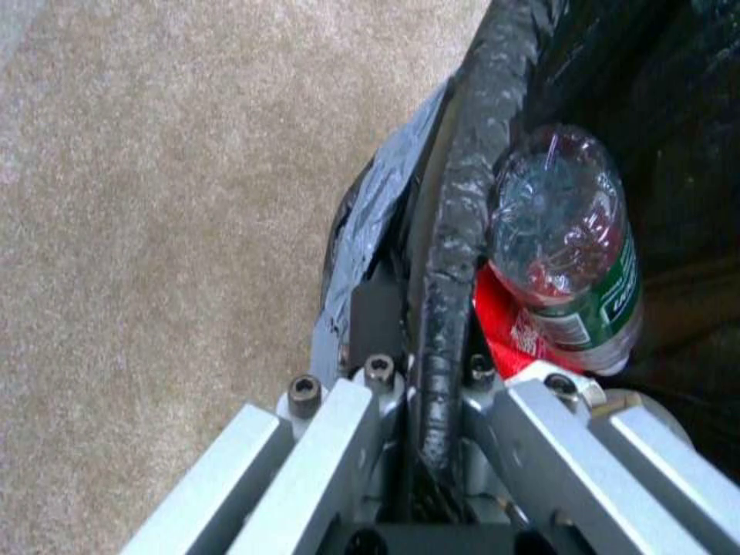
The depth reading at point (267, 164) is 15 in.
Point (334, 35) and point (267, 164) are 6 in apart.
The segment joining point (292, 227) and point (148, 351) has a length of 6 in.
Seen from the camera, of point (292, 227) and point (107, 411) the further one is point (292, 227).
